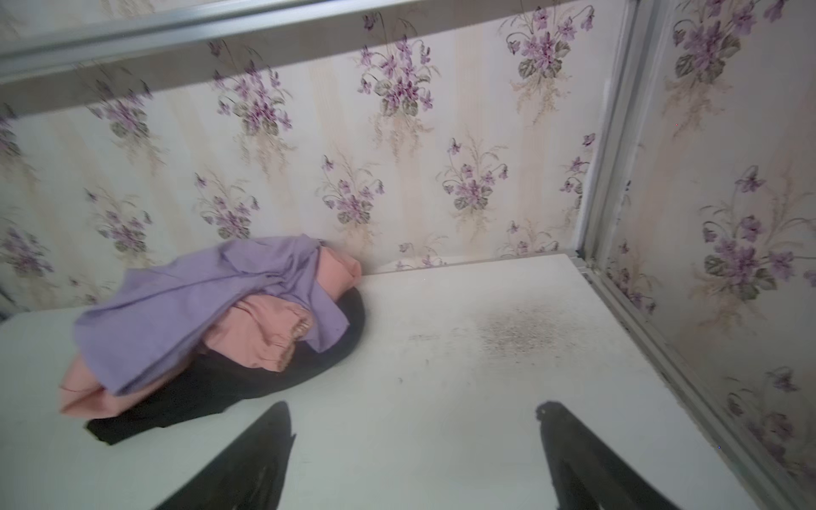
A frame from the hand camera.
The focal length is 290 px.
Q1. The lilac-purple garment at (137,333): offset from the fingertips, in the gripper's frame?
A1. Using the gripper's own axes, the move from the fingertips to the lilac-purple garment at (137,333) is 0.326 m to the left, 0.147 m down and 0.206 m forward.

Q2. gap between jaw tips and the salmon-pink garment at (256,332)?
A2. The straight-line distance between the gripper tips and the salmon-pink garment at (256,332) is 0.337 m.

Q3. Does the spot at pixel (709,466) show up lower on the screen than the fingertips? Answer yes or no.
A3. Yes.

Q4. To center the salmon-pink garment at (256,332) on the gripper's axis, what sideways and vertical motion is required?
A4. The in-plane displacement from the gripper axis to the salmon-pink garment at (256,332) amounts to 0.196 m to the left and 0.160 m down.

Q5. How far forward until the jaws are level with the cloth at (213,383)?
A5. Along the gripper's pointing direction, the cloth at (213,383) lies ahead of the fingertips by 0.194 m.

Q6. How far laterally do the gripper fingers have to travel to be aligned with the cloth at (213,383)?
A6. The left/right displacement of the cloth at (213,383) relative to the tool tip is 0.250 m to the left.

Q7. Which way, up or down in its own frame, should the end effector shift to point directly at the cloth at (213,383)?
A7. In the gripper frame, pointing straight at the cloth at (213,383) requires the gripper to move down.

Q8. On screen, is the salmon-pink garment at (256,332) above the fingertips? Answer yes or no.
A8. Yes.

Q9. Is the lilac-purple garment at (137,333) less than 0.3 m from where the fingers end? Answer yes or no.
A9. No.

